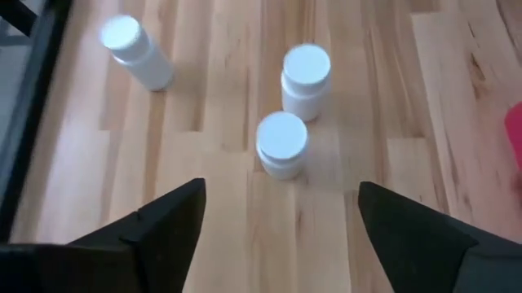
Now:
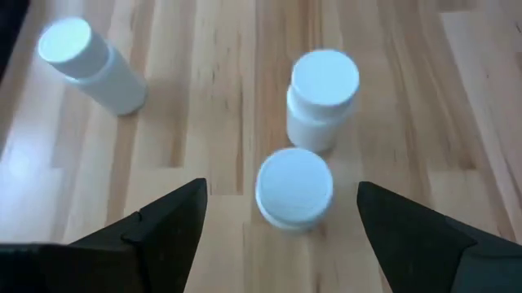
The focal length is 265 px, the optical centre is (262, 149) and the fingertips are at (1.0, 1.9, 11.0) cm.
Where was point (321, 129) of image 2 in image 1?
[305, 101]
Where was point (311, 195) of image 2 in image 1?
[293, 143]
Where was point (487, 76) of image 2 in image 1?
[441, 67]
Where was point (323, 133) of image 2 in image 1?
[306, 105]
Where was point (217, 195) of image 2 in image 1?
[228, 152]
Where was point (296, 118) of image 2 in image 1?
[287, 93]
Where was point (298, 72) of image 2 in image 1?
[289, 60]
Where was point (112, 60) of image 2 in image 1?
[152, 48]
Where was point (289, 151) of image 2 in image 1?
[279, 114]
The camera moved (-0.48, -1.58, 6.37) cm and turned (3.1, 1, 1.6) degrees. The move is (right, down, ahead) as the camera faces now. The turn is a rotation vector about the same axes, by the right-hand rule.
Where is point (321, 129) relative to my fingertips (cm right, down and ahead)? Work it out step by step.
Match in image 1: (305, 101)
Lens distortion: small
With the camera's turn undone = (305, 101) rotated by (-3.1, -1, -1.6) degrees = (299, 115)
Disparity in x = 299 - 321 = -22 px
Pixels from centre = 299 - 262 = 37 px
Depth = (focal length · move right - pixels from centre · move ahead) / disparity = (265 · (-0.48) - 37 · 6.37) / (-22) = (-127.2 - 235.69) / (-22) = -362.89 / (-22) = 16.5 cm
Right of the camera = (x - centre x) · depth / focal length = (321 - 262) · 16.5 / 265 = 3.7 cm
Down from the camera = (y - centre y) · depth / focal length = (129 - 149) · 16.5 / 265 = -1.2 cm
From the fingertips = (right, down, depth) - fingertips = (3.7, -1.2, 16.5) - (1.0, 1.9, 11.0) = (2.7, -3.1, 5.5) cm
Between the fingers? no
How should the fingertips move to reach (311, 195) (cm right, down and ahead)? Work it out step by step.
Match in image 1: (293, 143)
Lens distortion: small
With the camera's turn undone = (293, 143) rotated by (-3.1, -1, -1.6) degrees = (288, 157)
Disparity in y = 157 - 195 = -38 px
Pixels from centre = 157 - 149 = 8 px
Depth = (focal length · move down - pixels from centre · move ahead) / disparity = (265 · (-1.58) - 8 · 6.37) / (-38) = (-418.7 - 50.96) / (-38) = -469.66 / (-38) = 12.4 cm
Right of the camera = (x - centre x) · depth / focal length = (311 - 262) · 12.4 / 265 = 2.3 cm
Down from the camera = (y - centre y) · depth / focal length = (195 - 149) · 12.4 / 265 = 2.2 cm
From the fingertips = (right, down, depth) - fingertips = (2.3, 2.2, 12.4) - (1.0, 1.9, 11.0) = (1.3, 0.3, 1.4) cm
Between the fingers? maybe
